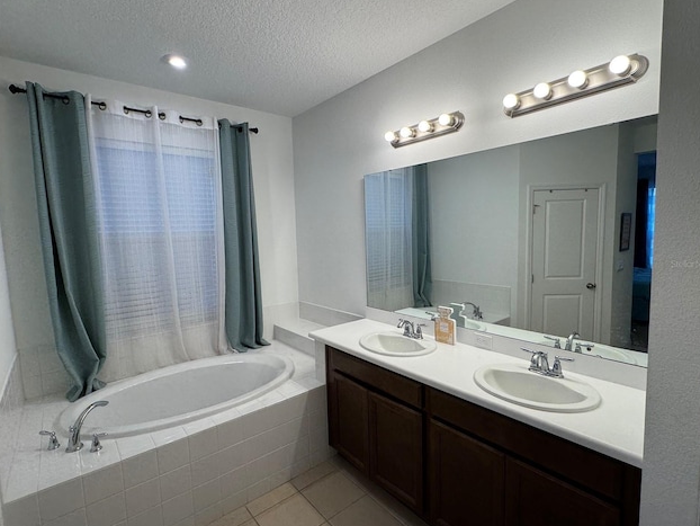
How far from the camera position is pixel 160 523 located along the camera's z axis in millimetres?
1685

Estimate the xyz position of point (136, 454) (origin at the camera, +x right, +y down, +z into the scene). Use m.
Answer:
(-0.99, 0.89, 1.63)

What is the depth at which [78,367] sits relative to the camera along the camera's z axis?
224 centimetres

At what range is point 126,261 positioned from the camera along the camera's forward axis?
242 centimetres

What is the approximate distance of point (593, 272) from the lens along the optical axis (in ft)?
5.01

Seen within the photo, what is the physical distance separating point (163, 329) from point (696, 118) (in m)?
2.94

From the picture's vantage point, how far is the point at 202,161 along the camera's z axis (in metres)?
2.69

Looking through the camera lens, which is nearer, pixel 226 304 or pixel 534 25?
pixel 534 25

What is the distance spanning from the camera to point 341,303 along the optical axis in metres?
2.91

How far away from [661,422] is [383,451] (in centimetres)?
134

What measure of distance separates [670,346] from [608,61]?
1.22 m

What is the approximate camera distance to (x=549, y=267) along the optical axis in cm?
167

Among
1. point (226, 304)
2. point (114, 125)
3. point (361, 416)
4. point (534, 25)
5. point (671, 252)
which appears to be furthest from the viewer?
point (226, 304)

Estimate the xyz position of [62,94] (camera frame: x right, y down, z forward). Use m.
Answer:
(-1.75, -1.03, 2.13)

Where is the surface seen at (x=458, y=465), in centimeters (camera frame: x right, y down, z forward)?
(46, 86, 146)

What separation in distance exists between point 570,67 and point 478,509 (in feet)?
6.23

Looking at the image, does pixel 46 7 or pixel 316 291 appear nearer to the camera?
pixel 46 7

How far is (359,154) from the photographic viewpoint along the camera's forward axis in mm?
2597

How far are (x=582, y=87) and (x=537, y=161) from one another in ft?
1.11

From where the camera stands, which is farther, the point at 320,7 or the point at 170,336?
the point at 170,336

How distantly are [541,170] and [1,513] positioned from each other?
8.70 ft

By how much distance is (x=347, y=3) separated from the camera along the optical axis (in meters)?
1.65

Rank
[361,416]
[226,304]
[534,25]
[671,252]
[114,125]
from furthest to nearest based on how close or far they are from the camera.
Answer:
[226,304] > [114,125] > [361,416] > [534,25] > [671,252]
